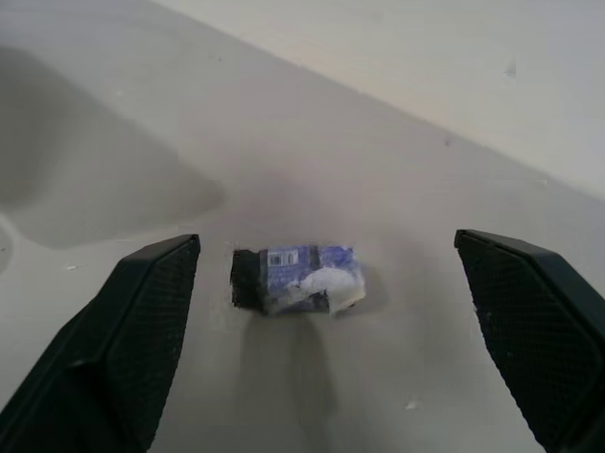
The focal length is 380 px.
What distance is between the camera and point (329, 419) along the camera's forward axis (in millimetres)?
109

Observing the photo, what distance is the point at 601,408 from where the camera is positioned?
58 millimetres

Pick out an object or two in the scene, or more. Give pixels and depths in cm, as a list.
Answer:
- small scrap (296,279): 11.6 cm

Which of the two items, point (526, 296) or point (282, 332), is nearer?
point (526, 296)

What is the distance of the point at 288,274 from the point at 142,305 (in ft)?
0.186

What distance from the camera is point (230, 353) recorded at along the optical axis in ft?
0.377

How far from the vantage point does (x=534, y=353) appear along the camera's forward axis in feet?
0.230

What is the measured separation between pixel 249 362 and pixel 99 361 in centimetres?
6.5

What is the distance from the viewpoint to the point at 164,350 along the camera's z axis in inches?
2.94

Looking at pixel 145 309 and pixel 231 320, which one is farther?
pixel 231 320

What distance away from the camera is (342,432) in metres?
0.107

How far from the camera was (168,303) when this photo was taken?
7.8 cm

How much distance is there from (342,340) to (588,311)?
0.242 ft

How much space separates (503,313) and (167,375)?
71mm

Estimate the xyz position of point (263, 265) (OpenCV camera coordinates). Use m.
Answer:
(-0.013, 0.013, 0.121)

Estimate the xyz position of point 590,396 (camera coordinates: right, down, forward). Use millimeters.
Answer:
(45, 27, 59)

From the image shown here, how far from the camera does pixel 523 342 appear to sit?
0.241ft

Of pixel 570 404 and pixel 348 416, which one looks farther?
pixel 348 416
